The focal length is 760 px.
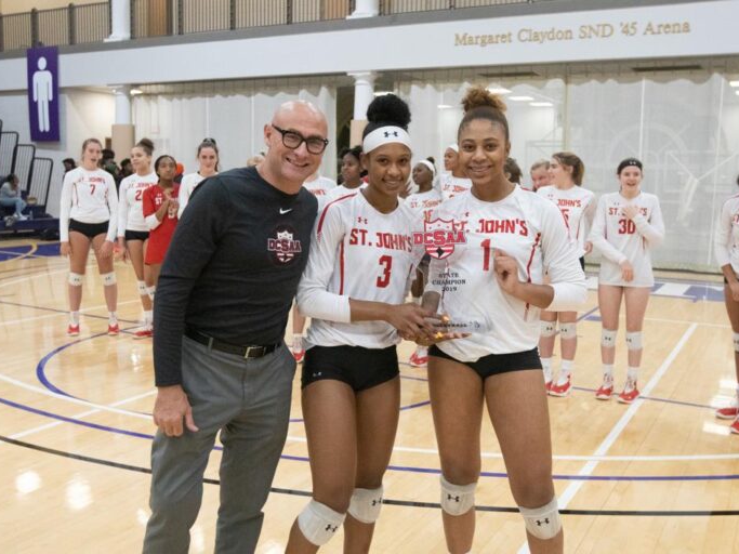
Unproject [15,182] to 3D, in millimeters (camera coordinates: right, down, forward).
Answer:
(-8510, -2277, 18201)

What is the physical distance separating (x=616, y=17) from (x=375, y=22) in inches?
183

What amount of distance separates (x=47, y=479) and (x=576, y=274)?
3241 millimetres

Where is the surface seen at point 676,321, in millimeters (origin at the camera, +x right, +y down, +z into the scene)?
(4038, 590, 9962)

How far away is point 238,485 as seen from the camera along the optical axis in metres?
2.84

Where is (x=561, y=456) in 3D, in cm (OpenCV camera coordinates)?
(127, 118, 501)

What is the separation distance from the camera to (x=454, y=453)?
3.00m

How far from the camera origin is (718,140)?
44.5 ft

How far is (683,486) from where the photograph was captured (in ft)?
14.8

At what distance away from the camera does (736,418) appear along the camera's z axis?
18.9 ft

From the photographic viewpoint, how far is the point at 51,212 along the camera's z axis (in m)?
21.6

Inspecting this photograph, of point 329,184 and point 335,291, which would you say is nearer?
point 335,291

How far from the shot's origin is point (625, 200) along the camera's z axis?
20.2 feet

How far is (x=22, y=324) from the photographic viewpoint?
352 inches

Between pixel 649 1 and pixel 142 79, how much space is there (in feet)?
38.7

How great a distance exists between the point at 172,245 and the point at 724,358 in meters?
7.03

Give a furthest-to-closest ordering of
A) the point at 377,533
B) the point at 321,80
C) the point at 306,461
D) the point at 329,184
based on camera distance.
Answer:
the point at 321,80, the point at 329,184, the point at 306,461, the point at 377,533

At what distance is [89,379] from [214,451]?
2.22 m

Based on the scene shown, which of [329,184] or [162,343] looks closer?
[162,343]

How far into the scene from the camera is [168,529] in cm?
259

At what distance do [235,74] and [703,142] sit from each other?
9941 mm

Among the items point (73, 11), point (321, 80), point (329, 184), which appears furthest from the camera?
point (73, 11)

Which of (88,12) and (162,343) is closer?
(162,343)
